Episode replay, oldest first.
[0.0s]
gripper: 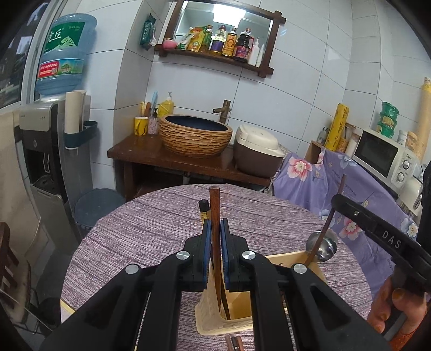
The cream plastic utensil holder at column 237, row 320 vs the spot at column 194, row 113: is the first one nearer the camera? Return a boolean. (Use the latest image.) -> true
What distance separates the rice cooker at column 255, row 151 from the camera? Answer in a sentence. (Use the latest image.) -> From the look of it, the rice cooker at column 255, row 151 is 26.0 inches from the camera.
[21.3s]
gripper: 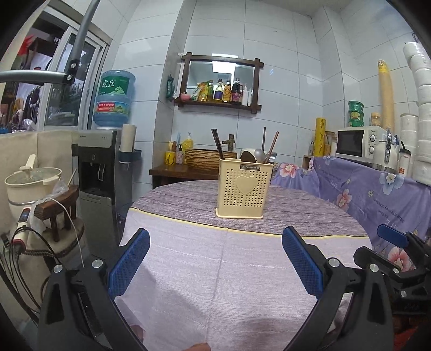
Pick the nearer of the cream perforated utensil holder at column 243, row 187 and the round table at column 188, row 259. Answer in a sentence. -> Between the cream perforated utensil holder at column 243, row 187 and the round table at column 188, row 259, the lens is nearest to the round table.
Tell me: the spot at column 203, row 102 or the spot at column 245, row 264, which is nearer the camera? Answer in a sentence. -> Between the spot at column 203, row 102 and the spot at column 245, row 264, the lens is nearest to the spot at column 245, row 264.
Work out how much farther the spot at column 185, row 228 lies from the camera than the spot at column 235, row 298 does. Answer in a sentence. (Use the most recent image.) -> The spot at column 185, row 228 is farther from the camera than the spot at column 235, row 298 by 7.1 inches.
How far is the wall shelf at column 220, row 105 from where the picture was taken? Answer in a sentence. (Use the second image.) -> The z-distance from the camera to the wall shelf at column 220, row 105 is 52.1 inches.
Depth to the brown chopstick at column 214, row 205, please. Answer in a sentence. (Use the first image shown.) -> In camera coordinates, the brown chopstick at column 214, row 205 has a depth of 4.3 inches.
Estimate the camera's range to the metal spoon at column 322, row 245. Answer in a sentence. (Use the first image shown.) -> From the lens, the metal spoon at column 322, row 245 is about 6.7 inches away.
